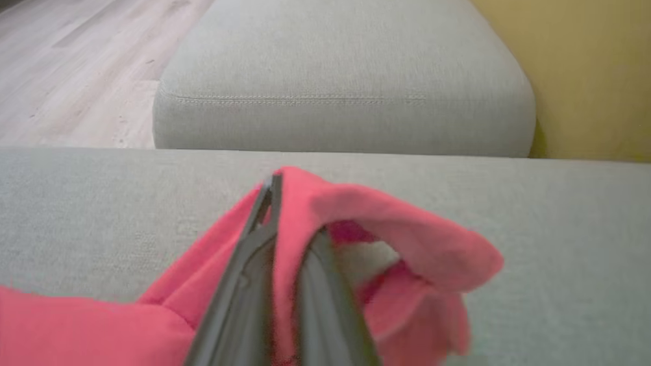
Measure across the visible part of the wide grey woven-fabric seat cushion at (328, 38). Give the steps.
Physical size ≈ 51.1 cm
Opposite edges: (187, 35), (502, 42)
Size in pixels = √((502 − 187)² + (42 − 35)²) = 315 px
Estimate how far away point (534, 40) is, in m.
0.482
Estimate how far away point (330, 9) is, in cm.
55.1
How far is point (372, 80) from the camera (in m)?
0.429
